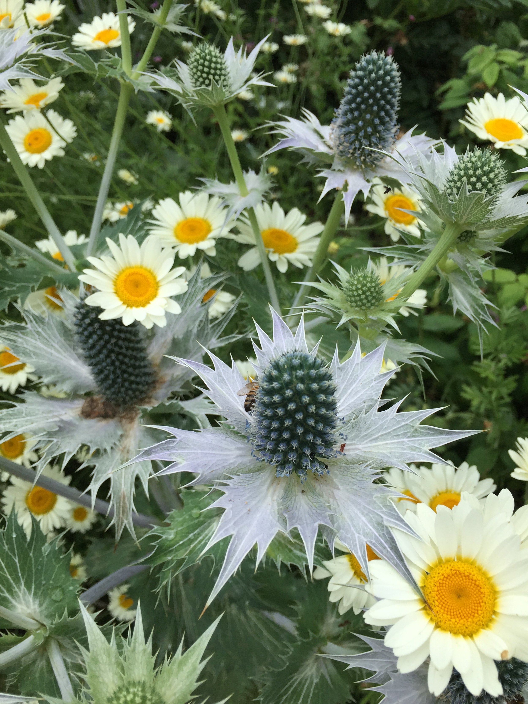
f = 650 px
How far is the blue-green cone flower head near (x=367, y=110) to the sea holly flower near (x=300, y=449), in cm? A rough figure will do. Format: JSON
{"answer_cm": 13}
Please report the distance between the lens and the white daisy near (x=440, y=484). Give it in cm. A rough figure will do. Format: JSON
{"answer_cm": 23}
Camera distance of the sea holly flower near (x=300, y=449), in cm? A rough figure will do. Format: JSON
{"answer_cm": 19}
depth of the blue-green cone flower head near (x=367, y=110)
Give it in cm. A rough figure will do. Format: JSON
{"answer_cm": 24}
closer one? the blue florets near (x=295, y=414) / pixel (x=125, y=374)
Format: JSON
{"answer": "blue florets near (x=295, y=414)"}
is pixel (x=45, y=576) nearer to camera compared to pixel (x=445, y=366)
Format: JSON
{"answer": true}
